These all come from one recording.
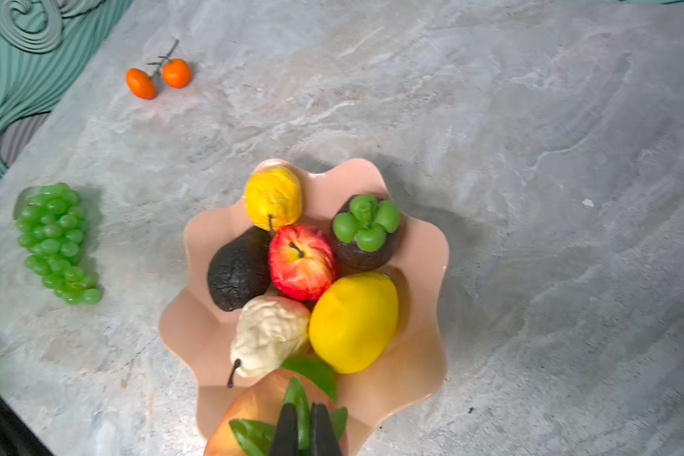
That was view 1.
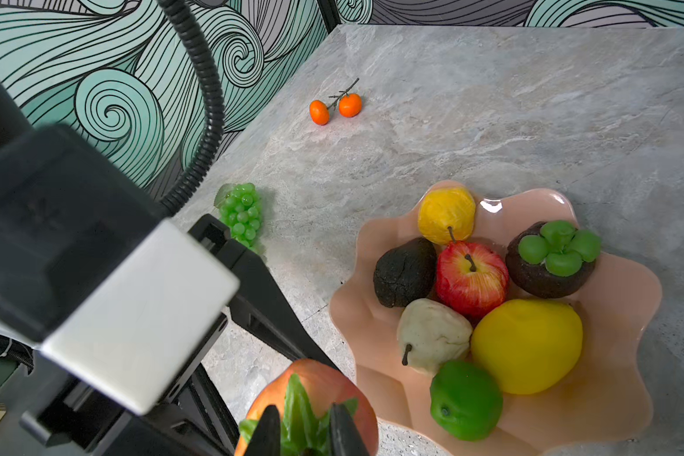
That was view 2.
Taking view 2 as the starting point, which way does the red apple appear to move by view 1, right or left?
Left.
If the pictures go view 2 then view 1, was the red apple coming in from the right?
Yes.
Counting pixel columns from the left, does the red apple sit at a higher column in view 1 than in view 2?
No.
